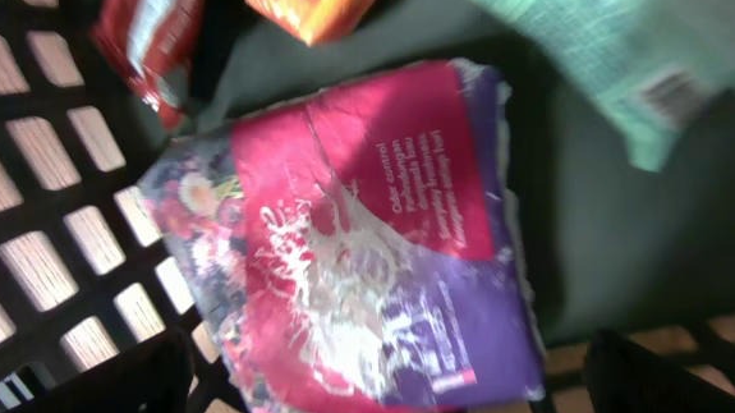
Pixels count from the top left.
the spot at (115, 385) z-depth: 0.073 m
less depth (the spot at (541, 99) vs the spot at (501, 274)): The spot at (501, 274)
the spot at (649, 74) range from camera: 0.134 m
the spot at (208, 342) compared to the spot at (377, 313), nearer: The spot at (377, 313)
